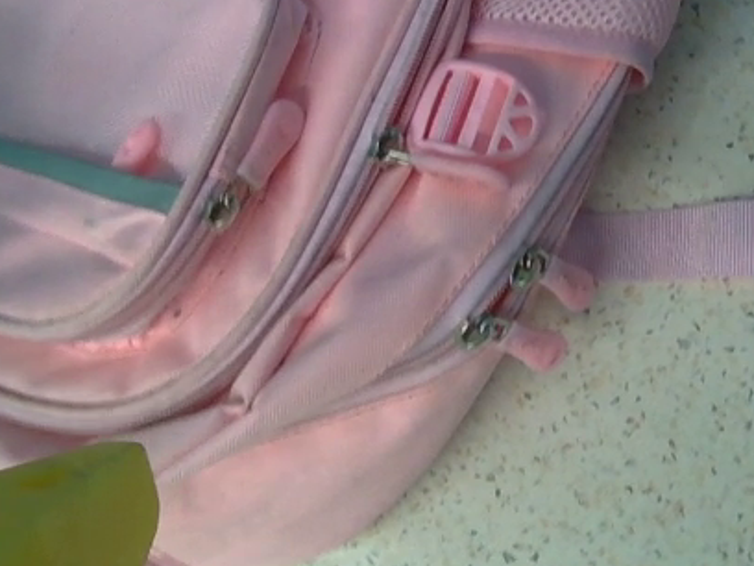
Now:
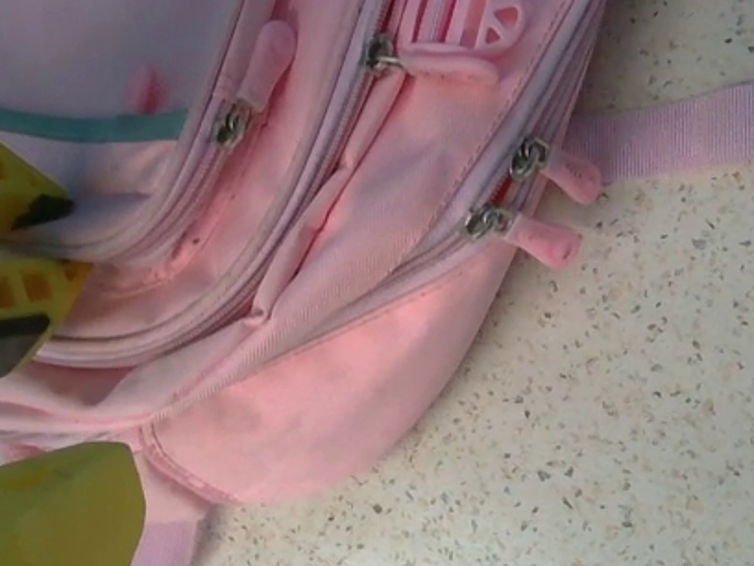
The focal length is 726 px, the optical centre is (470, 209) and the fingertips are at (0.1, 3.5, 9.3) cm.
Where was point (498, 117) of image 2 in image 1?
[503, 225]
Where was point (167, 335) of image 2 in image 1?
[139, 411]
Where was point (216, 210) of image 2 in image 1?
[201, 284]
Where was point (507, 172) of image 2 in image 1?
[507, 282]
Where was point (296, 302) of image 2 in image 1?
[280, 396]
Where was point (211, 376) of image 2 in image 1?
[183, 462]
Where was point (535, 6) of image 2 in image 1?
[549, 114]
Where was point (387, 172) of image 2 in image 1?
[385, 270]
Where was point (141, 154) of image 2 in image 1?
[126, 217]
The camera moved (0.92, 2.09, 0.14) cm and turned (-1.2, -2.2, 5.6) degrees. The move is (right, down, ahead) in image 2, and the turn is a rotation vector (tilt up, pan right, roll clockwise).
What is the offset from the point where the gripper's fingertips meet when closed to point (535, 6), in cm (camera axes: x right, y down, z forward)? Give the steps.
Same point in image 1: (549, 114)
Lens distortion: small
With the camera's turn undone = (549, 114) rotated by (1.2, 2.2, -5.6) degrees = (567, 89)
Shift in y = 89 − 6 = 83 px
Pixels from centre = 89 − 209 = -120 px
Depth = (focal length × move down − pixels from centre × move ahead) / shift = (726 × 2.09 − (-120) × 0.14) / 83 = (1517.34 − (-16.8)) / 83 = 1534.14 / 83 = 18.5 cm
Right of the camera = (x − centre x) × depth / focal length = (535 − 470) × 18.5 / 726 = 1.7 cm
Down from the camera = (y − centre y) × depth / focal length = (6 − 209) × 18.5 / 726 = -5.2 cm
From the fingertips = (right, down, depth) − fingertips = (1.7, -5.2, 18.5) − (0.1, 3.5, 9.3) = (1.6, -8.7, 9.2) cm
Between the fingers? no
